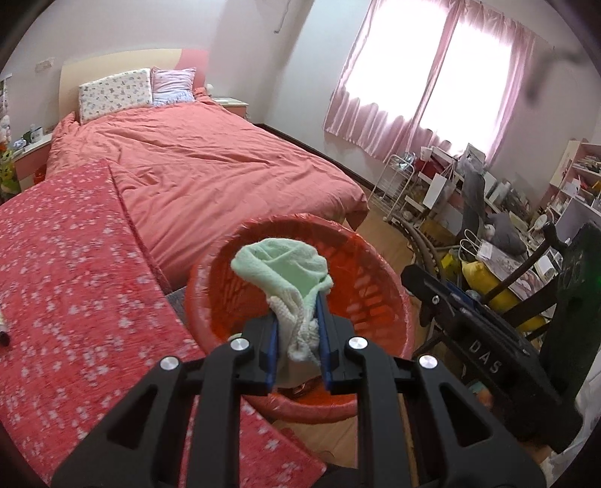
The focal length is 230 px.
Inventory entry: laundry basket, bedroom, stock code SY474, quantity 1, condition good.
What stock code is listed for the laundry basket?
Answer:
The stock code listed is SY474.
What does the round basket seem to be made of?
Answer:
It seems to be made of plastic.
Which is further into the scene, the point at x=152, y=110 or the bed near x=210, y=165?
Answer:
the point at x=152, y=110
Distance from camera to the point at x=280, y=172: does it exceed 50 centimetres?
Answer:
yep
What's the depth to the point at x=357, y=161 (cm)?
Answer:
232.6 centimetres
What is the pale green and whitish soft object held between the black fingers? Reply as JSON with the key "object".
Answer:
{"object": "cloth"}
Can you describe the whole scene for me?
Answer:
A robot gripper is holding a cloth over an open basket in a bedroom. Behind it is a bed with two pillows, and a surface covered in floral fabric is on the left. A bright window with curtains and a cluttered area of household items are on the right.
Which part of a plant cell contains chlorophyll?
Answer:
The chloroplast
